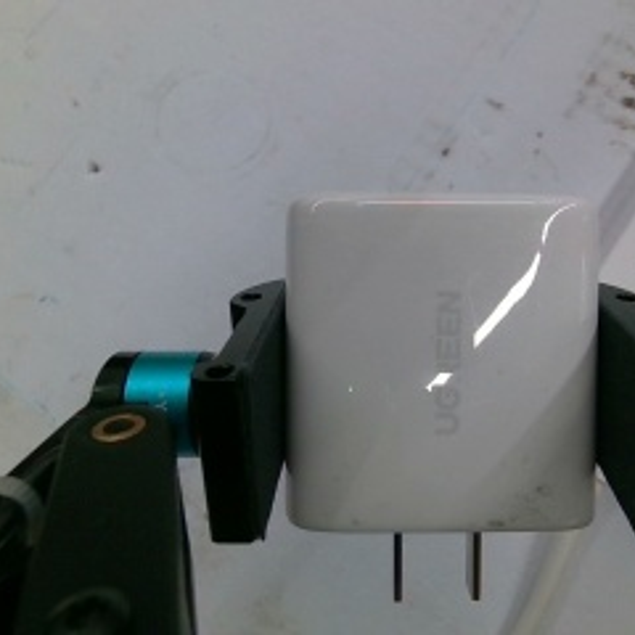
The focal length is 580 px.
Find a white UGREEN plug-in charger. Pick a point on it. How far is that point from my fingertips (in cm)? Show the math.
Where the fingertips would meet: pixel (430, 355), depth ≈ 11.4 cm
White UGREEN plug-in charger: pixel (445, 284), depth ≈ 9.3 cm
Forward = object depth - fingertip depth = 9.3 - 11.4 = -2.1 cm
Right of the fingertips ≈ 0.1 cm
Down from the fingertips ≈ -1.3 cm
Distance = sqrt(forward^2 + right^2 + down^2) = sqrt((-2.1)^2 + 0.1^2 + (-1.3)^2) = 2.5 cm
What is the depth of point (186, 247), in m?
0.237
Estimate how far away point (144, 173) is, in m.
0.244
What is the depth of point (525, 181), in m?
0.244
